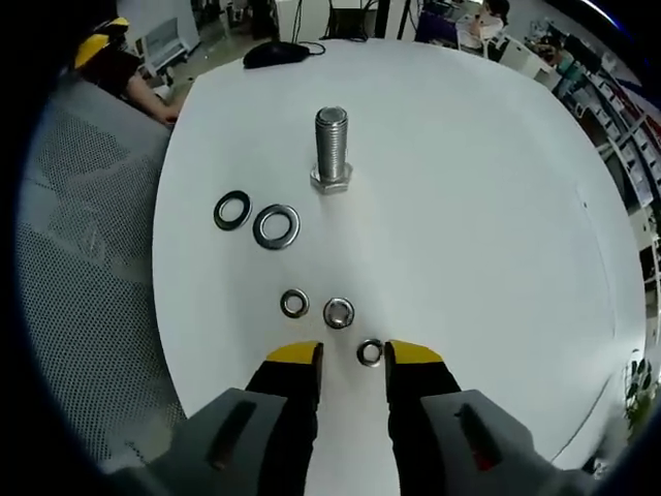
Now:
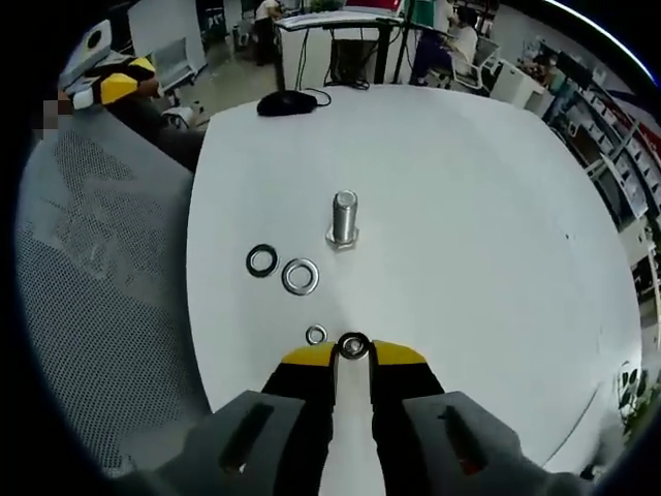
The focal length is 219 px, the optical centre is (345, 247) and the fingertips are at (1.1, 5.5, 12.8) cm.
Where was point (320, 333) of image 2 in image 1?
[299, 299]
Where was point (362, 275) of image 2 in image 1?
[354, 224]
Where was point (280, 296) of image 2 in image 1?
[251, 251]
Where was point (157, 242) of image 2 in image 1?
[136, 212]
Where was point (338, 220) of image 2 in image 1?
[323, 146]
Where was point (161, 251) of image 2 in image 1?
[140, 220]
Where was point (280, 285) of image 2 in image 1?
[251, 238]
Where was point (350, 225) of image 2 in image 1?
[339, 155]
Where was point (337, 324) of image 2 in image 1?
[320, 289]
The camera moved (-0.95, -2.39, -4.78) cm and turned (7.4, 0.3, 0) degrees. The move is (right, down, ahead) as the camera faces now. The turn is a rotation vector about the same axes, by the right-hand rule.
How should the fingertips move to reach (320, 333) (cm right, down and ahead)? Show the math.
In image 1: (299, 299)
Lens distortion: small
With the camera's turn undone = (299, 299) rotated by (-7.4, -0.3, 0) degrees = (296, 330)
Parallax in x = 296 - 320 = -24 px
Pixels from centre = 296 - 345 = -49 px
Depth = (focal length · move right - pixels from centre · move ahead) / parallax = (219 · (-0.95) - (-49) · (-4.78)) / (-24) = (-208.05 - 234.22) / (-24) = -442.27 / (-24) = 18.4 cm
Right of the camera ≈ -2.2 cm
Down from the camera ≈ 7.7 cm
From the fingertips = (right, down, depth) - fingertips = (-2.2, 7.7, 18.4) - (1.1, 5.5, 12.8) = (-3.3, 2.2, 5.6) cm
Would closing now pinch that exact spot? no
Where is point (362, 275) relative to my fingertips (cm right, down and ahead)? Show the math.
In image 1: (354, 224)
Lens distortion: small
With the camera's turn undone = (354, 224) rotated by (-7.4, -0.3, 0) degrees = (353, 252)
Parallax in y = 252 - 275 = -23 px
Pixels from centre = 252 - 247 = 5 px
Depth = (focal length · move down - pixels from centre · move ahead) / parallax = (219 · (-2.39) - 5 · (-4.78)) / (-23) = (-523.41 - (-23.9)) / (-23) = -499.51 / (-23) = 21.7 cm
Right of the camera = (x - centre x) · depth / focal length = (362 - 345) · 21.7 / 219 = 1.7 cm
Down from the camera = (y - centre y) · depth / focal length = (275 - 247) · 21.7 / 219 = 2.8 cm
From the fingertips = (right, down, depth) - fingertips = (1.7, 2.8, 21.7) - (1.1, 5.5, 12.8) = (0.6, -2.7, 8.9) cm
Would closing now pinch that exact spot? no
